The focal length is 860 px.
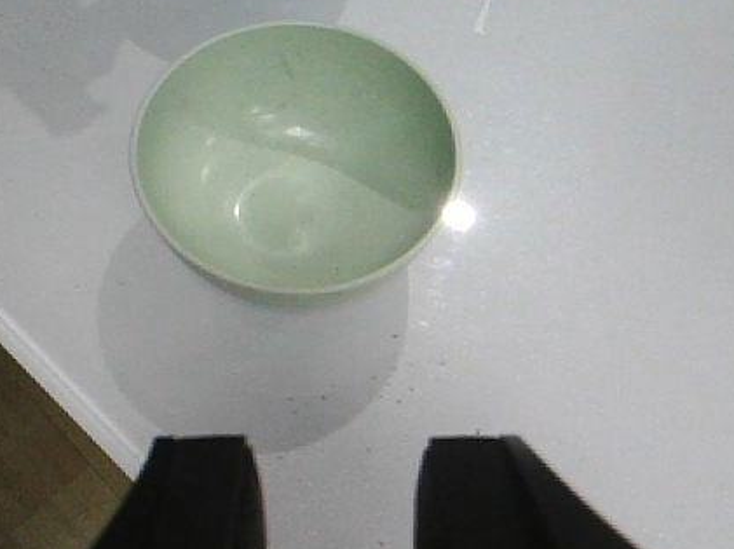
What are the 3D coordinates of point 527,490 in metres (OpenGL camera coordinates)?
(0.018, -0.025, -0.099)

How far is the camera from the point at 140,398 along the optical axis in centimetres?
35.5

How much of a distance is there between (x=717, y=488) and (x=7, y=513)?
836 mm

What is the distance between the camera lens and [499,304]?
392mm

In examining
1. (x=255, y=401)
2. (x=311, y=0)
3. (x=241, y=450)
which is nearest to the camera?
(x=241, y=450)

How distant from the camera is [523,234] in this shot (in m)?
0.410

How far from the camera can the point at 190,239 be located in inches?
13.77

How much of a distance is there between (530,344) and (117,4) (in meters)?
0.276

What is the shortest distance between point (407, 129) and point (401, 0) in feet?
0.423

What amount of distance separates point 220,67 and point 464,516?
0.306m

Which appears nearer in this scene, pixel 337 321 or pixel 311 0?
pixel 337 321

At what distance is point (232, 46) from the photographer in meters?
0.368

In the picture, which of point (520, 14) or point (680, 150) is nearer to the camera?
point (680, 150)

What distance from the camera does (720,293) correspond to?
40.6 cm

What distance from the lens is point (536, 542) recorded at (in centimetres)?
9.3

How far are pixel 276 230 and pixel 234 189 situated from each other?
0.089ft

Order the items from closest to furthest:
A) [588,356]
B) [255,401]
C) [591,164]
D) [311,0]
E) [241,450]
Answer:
[241,450], [255,401], [588,356], [591,164], [311,0]

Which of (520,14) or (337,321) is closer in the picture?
(337,321)

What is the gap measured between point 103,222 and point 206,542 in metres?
0.321

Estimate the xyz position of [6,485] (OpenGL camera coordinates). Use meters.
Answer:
(-0.416, -0.243, -0.976)

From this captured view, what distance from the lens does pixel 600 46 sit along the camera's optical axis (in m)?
0.470

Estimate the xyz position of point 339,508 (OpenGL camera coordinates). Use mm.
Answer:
(-11, -93, -343)

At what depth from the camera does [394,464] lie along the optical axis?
13.91 inches
